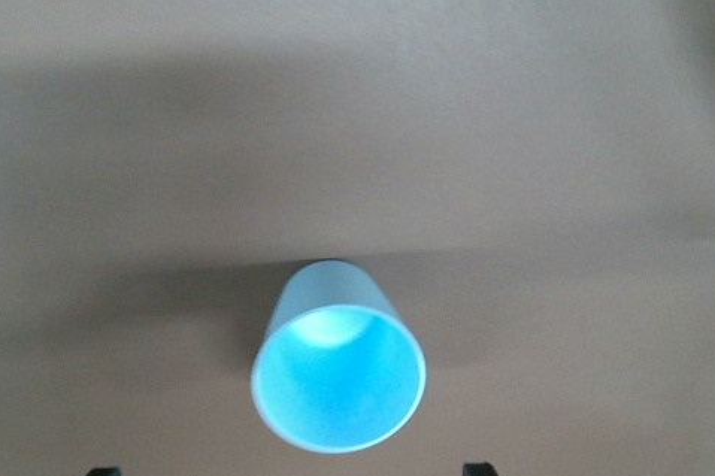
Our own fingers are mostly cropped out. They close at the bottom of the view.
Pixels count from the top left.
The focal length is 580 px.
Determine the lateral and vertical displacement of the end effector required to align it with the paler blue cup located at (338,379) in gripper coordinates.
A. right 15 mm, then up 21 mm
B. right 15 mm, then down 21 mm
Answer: B
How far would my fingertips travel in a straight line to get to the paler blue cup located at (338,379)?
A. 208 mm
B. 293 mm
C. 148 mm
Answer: C
